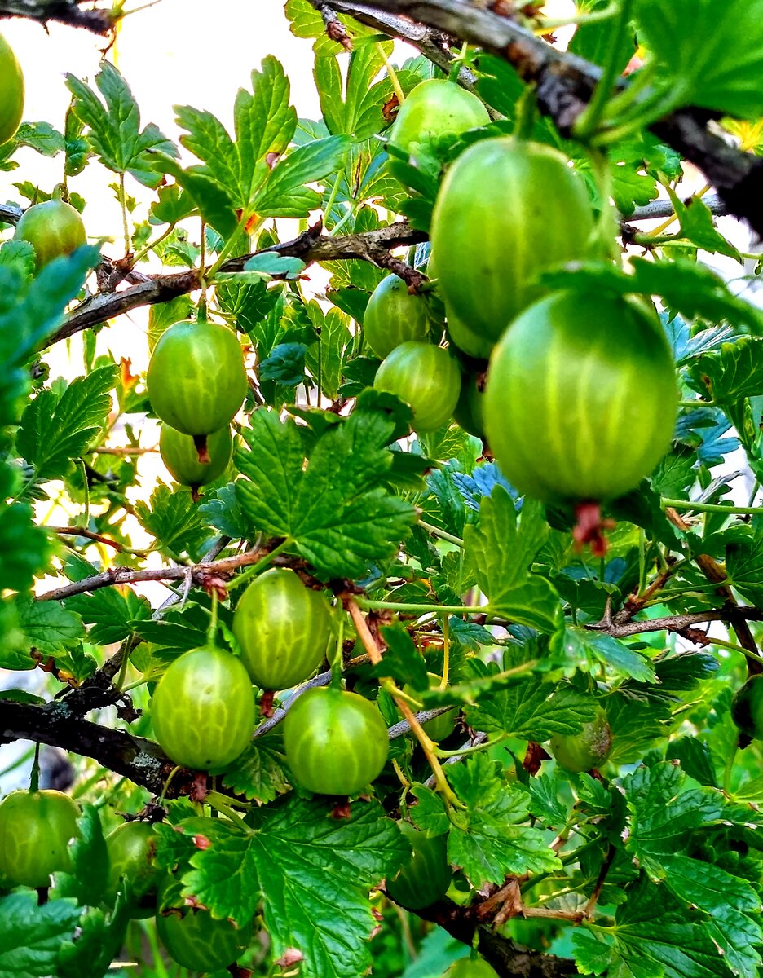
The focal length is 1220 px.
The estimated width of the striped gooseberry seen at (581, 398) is 2.3 cm.
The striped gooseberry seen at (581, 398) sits 14.5 cm from the camera.
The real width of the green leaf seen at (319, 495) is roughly 3.1 cm.
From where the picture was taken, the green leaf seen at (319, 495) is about 20.4 cm away.
